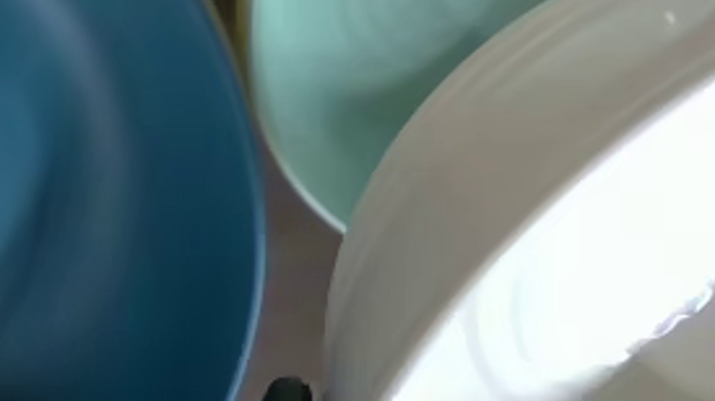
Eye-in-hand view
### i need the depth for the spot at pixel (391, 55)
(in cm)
Approximately 21.2 centimetres.

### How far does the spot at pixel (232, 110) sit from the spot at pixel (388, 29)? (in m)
roughly 0.066 metres

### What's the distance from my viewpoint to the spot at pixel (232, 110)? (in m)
I'd estimate 0.156 metres.

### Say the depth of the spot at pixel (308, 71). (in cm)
Somewhere near 20.4 centimetres.

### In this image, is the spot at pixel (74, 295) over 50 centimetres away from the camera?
No

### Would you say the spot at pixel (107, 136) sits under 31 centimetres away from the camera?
Yes

